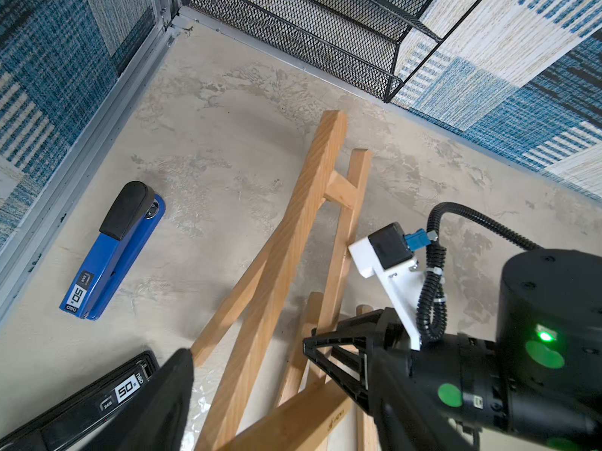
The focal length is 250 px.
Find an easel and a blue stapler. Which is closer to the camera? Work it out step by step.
Easel: pixel (320, 185), depth ≈ 17.9 cm
Blue stapler: pixel (136, 210), depth ≈ 27.9 cm
Comparison: 17.9 < 27.9
Answer: easel
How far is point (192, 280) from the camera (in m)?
0.323
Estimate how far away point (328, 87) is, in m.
0.478
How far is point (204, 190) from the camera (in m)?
0.361
